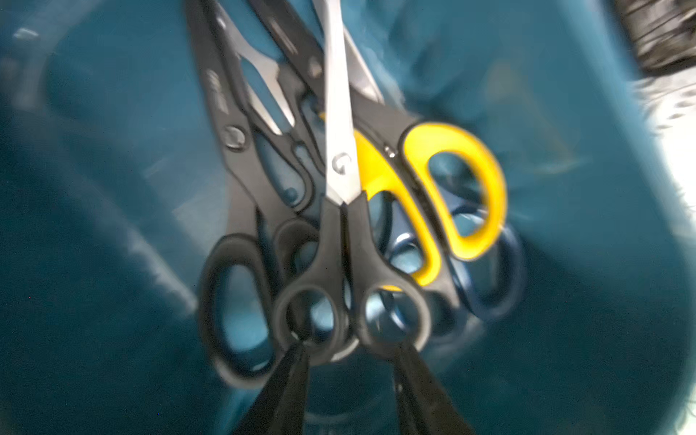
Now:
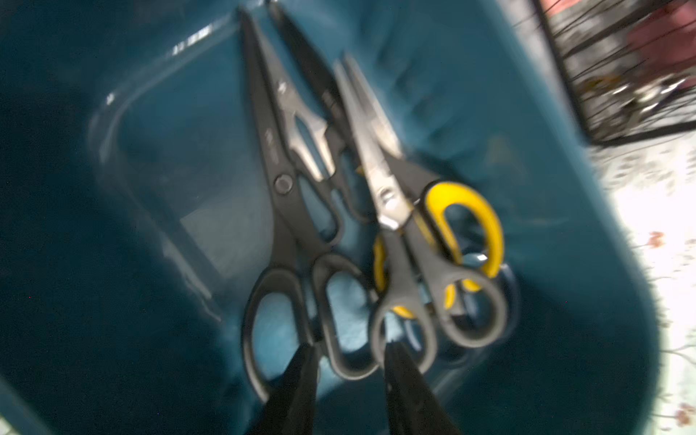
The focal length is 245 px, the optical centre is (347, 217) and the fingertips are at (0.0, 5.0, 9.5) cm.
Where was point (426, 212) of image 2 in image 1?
[406, 164]
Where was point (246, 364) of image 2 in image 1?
[203, 342]
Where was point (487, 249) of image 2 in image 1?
[483, 208]
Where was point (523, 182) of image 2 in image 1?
[533, 116]
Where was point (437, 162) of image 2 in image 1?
[421, 103]
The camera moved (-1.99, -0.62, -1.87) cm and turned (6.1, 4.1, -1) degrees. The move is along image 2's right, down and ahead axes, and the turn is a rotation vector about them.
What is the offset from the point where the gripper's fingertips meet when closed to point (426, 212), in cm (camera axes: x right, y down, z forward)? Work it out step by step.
Match in image 1: (406, 164)
Lens distortion: small
With the camera's turn undone = (406, 164) rotated by (-6.1, -4.1, 1) degrees = (388, 192)
Shift in x = 388 - 426 = -38 px
Pixels from centre = 388 - 347 = 41 px
Depth = (focal length × move right - pixels from centre × move ahead) / shift = (245 × (-1.99) - 41 × (-1.87)) / (-38) = (-487.55 - (-76.67)) / (-38) = -410.88 / (-38) = 10.8 cm
Right of the camera = (x - centre x) × depth / focal length = (426 - 347) × 10.8 / 245 = 3.5 cm
Down from the camera = (y - centre y) × depth / focal length = (212 - 217) × 10.8 / 245 = -0.2 cm
Offset = (right, down, depth) - fingertips = (3.5, -0.2, 10.8) - (0.0, 5.0, 9.5) = (3.5, -5.2, 1.3) cm
Between the fingers? no
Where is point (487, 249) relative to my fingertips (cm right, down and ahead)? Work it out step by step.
Match in image 1: (483, 208)
Lens distortion: small
With the camera's turn undone = (483, 208) rotated by (-6.1, -4.1, 1) degrees = (461, 236)
Shift in x = 461 - 487 = -26 px
Pixels from centre = 461 - 347 = 114 px
Depth = (focal length × move right - pixels from centre × move ahead) / shift = (245 × (-1.99) - 114 × (-1.87)) / (-26) = (-487.55 - (-213.18)) / (-26) = -274.37 / (-26) = 10.6 cm
Right of the camera = (x - centre x) × depth / focal length = (487 - 347) × 10.6 / 245 = 6.1 cm
Down from the camera = (y - centre y) × depth / focal length = (249 - 217) × 10.6 / 245 = 1.4 cm
Offset = (right, down, depth) - fingertips = (6.1, 1.4, 10.6) - (0.0, 5.0, 9.5) = (6.1, -3.6, 1.1) cm
Between the fingers? no
